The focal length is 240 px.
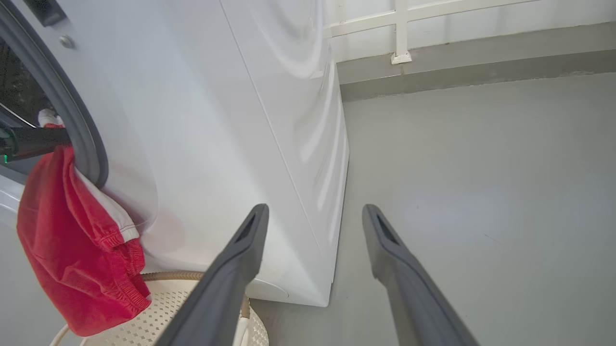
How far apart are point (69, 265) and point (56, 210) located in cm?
7.4

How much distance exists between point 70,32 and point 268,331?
449 mm

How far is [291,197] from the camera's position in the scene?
249 mm

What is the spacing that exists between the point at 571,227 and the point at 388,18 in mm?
787

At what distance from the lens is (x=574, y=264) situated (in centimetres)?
35.0

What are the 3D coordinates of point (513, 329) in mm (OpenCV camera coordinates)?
(284, 216, 316)

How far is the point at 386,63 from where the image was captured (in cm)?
90.8

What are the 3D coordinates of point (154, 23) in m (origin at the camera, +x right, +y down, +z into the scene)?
(-0.077, -0.076, 0.111)

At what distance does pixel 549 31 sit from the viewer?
78.9 cm

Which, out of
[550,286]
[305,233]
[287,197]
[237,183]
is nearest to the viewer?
[237,183]

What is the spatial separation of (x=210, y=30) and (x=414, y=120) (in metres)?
0.703

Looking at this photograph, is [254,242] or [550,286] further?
[550,286]

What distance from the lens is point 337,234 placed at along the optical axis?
0.474 meters

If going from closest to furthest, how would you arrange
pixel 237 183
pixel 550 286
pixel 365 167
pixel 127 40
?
pixel 127 40 < pixel 237 183 < pixel 550 286 < pixel 365 167

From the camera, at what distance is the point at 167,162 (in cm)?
18.6

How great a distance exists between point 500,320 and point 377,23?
0.907 m

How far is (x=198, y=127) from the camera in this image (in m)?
0.155

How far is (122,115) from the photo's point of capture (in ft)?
0.588

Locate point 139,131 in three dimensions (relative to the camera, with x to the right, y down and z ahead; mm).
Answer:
(-124, -32, 167)

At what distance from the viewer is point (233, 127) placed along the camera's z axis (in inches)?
6.20

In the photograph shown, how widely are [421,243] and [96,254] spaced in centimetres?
51.1

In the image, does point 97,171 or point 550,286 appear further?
point 550,286

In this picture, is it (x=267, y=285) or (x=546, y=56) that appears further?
(x=546, y=56)
